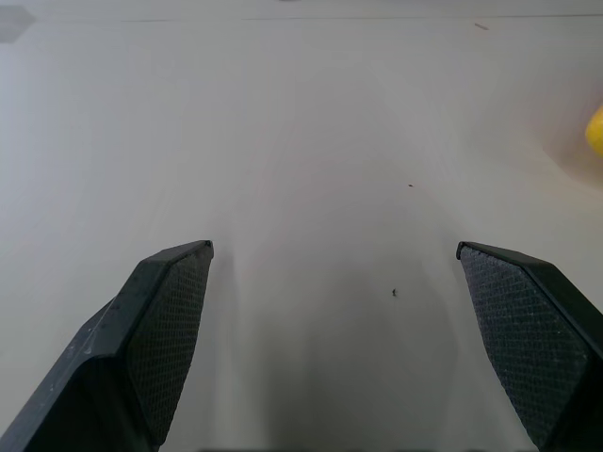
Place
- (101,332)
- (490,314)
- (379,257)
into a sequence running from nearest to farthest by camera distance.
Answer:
(101,332)
(490,314)
(379,257)

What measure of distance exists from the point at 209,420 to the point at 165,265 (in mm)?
43

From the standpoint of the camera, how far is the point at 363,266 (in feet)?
0.39

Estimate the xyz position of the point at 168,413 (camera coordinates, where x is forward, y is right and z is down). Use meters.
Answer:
(0.070, -0.025, 0.036)

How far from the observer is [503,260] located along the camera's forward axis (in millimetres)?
79

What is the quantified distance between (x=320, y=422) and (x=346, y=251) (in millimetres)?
51

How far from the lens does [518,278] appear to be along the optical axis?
0.07 m

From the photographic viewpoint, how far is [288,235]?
12.4cm

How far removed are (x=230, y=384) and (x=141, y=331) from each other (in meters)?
0.04

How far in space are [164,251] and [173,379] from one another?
0.03m

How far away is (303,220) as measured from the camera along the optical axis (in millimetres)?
128

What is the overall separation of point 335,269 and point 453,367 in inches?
1.68

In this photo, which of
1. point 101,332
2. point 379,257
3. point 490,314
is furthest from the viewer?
point 379,257

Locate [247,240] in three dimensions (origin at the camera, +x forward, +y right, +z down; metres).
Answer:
(0.123, -0.018, 0.005)

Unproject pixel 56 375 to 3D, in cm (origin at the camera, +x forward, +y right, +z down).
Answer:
(5.5, -3.6, 2.2)

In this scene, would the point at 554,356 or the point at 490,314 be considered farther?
the point at 490,314

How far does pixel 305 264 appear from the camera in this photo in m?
0.12

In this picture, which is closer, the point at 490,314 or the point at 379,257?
the point at 490,314

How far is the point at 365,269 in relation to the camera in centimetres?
11.7

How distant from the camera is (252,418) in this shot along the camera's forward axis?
3.57 inches

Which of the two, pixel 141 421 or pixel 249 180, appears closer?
pixel 141 421

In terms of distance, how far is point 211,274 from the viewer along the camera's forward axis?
0.380 ft
